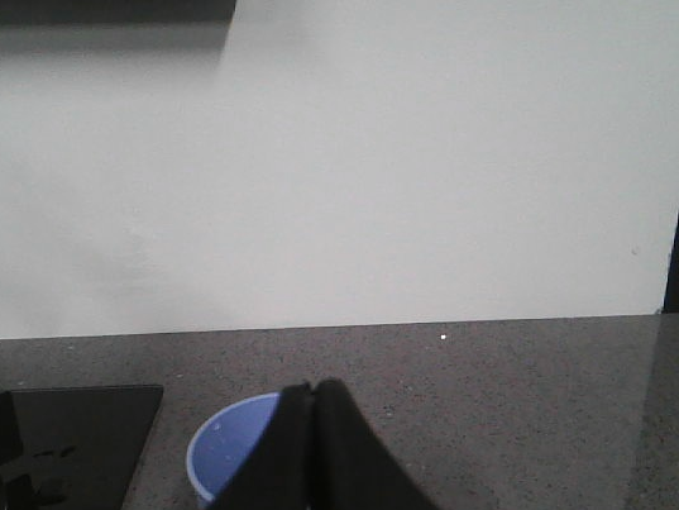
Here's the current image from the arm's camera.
Question: What's the as-the-crow-flies distance from the spot at 362,115 to the spot at 139,146 (millimetres)?
Answer: About 192 mm

Question: Between the spot at 444,456 and the spot at 23,98, how far is it (millimetres)?
Answer: About 434 mm

Question: Can you see whether the spot at 444,456 or the spot at 296,243 is farther from the camera?
Answer: The spot at 296,243

Question: What's the range from the camera to the spot at 139,146 (millimetres)?
Answer: About 528 mm

Question: Would the spot at 579,194 be more than 200 mm from the camera in this shot? Answer yes or no.
Answer: Yes

Question: Quick check: how far is the spot at 579,194 from the spot at 296,243 (millimetres)?
Answer: About 258 mm

Question: which of the spot at 330,286 and the spot at 23,98 does the camera see from farther away
Answer: The spot at 330,286

